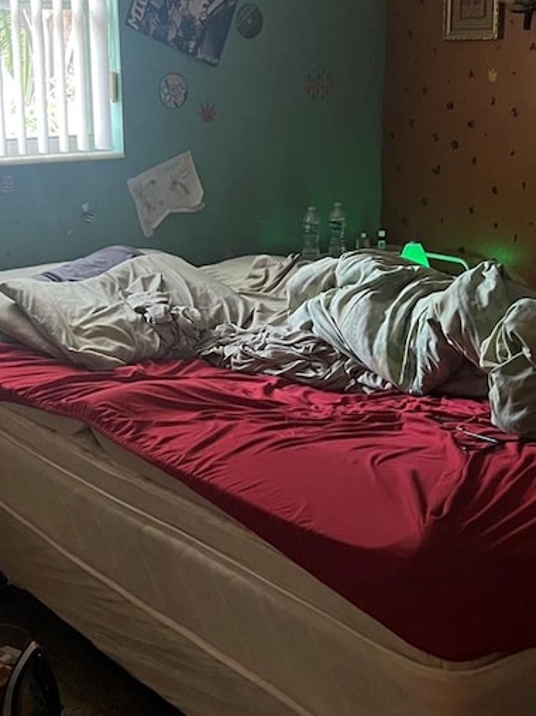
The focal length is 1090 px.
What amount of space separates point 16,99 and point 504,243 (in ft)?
5.10

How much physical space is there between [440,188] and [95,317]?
1498 millimetres

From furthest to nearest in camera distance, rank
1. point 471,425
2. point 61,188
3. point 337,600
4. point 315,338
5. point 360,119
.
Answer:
point 360,119 > point 61,188 > point 315,338 > point 471,425 > point 337,600

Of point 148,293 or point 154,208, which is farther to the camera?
point 154,208

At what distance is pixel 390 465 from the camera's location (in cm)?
185

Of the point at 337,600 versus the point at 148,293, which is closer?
the point at 337,600

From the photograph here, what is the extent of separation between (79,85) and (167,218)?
1.61 feet

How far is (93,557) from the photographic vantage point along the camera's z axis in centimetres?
222

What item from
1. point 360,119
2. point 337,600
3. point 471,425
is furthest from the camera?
point 360,119

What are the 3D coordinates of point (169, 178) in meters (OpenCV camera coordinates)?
(-0.30, -0.55, 3.30)

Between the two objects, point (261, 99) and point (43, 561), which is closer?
point (43, 561)

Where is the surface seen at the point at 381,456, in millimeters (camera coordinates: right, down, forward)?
(192, 167, 1885)

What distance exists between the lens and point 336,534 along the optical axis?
1653mm

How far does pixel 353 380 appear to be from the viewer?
2359 millimetres

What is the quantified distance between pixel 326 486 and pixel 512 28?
6.60 ft

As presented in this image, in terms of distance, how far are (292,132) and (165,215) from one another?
540mm

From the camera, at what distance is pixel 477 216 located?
11.5 feet

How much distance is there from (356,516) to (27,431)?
98 cm

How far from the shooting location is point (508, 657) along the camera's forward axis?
158 cm

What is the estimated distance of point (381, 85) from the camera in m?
3.72

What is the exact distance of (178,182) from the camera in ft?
10.9

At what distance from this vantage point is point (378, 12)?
3.65 m

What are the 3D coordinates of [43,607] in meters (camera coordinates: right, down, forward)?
(-0.54, 0.60, 2.62)
